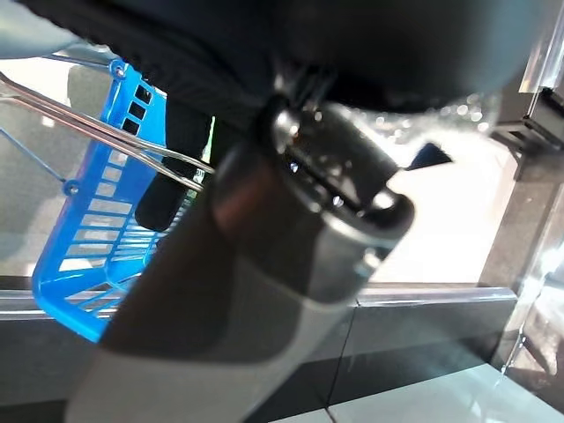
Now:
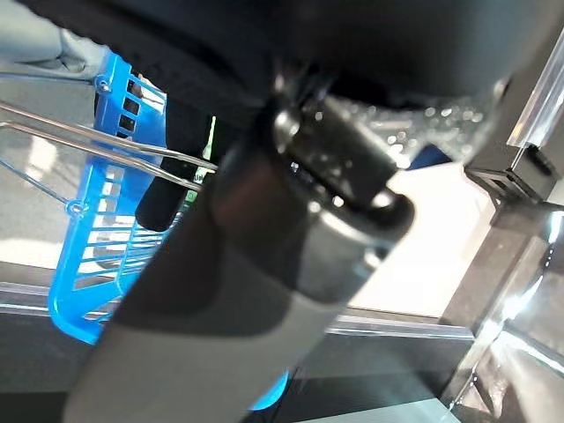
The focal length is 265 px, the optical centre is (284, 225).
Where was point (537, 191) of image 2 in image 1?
[557, 136]
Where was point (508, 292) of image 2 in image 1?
[545, 245]
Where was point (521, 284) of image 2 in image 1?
[556, 235]
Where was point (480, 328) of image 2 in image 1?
[521, 286]
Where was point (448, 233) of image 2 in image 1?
[473, 195]
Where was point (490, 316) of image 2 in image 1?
[529, 273]
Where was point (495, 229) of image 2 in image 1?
[520, 184]
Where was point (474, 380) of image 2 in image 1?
[523, 340]
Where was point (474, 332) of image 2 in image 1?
[516, 291]
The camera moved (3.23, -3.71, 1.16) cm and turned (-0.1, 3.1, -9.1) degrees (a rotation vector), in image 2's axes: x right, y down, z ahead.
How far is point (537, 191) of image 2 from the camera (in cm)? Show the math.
Match in image 1: (557, 136)
Lens distortion: too large to triangulate
Depth by eye ≈ 83.9 cm
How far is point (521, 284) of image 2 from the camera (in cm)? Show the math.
Match in image 1: (556, 235)
Lens distortion: small
Corrected for the turn = (556, 235) rotated by (0.1, -3.1, 9.1) degrees = (523, 274)
Parallax in y = 274 − 284 = -10 px
Pixels from centre = 274 − 225 = 49 px
Depth = (focal length × move down − pixels from centre × move ahead) ÷ parallax = (265 × (-3.71) − 49 × 1.16) ÷ (-10) = (-983.15 − 56.84) ÷ (-10) = -1039.99 ÷ (-10) = 104.0 cm
